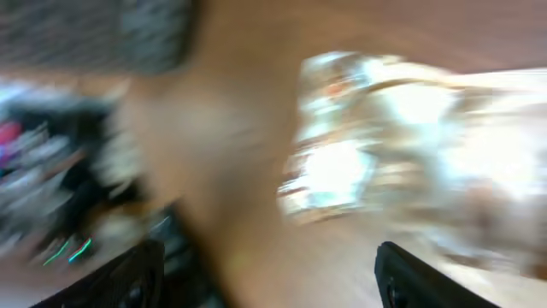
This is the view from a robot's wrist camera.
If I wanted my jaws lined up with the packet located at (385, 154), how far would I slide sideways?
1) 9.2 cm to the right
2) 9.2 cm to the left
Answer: 1
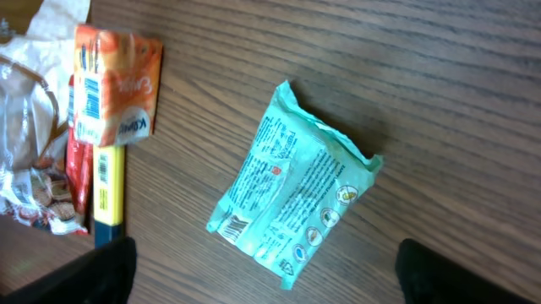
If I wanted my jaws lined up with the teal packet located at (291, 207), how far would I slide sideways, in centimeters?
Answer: 1.4 cm to the right
